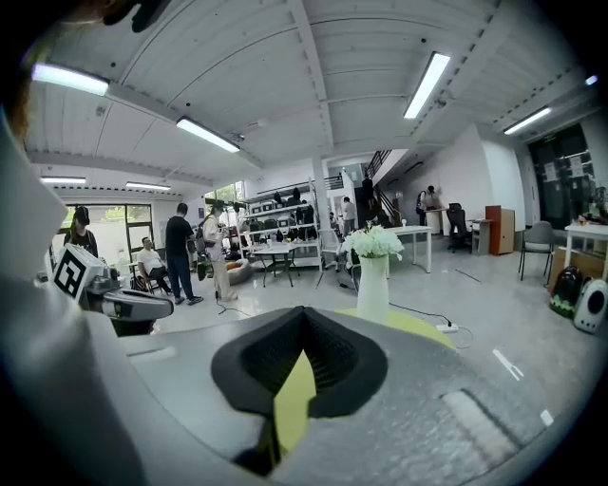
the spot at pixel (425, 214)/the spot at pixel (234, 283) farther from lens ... the spot at pixel (425, 214)
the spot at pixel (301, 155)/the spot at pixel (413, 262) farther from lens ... the spot at pixel (301, 155)
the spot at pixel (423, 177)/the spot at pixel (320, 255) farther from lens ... the spot at pixel (423, 177)
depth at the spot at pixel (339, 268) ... 2.9 m
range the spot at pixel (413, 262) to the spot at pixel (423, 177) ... 3.1 m
